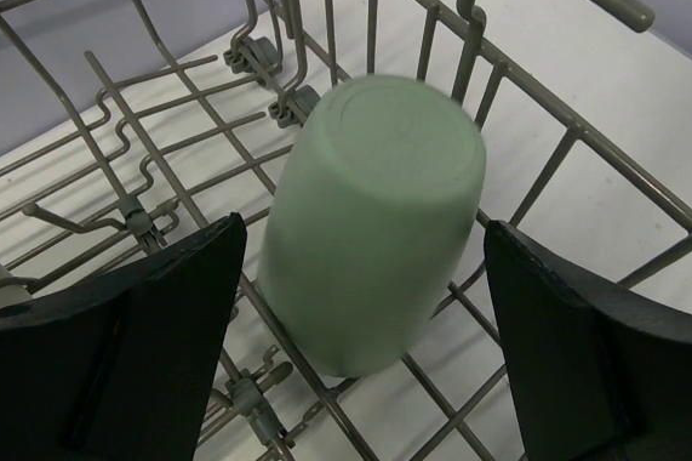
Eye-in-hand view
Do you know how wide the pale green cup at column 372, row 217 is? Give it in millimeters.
Roughly 62mm
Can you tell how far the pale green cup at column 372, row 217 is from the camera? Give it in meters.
Roughly 0.13m
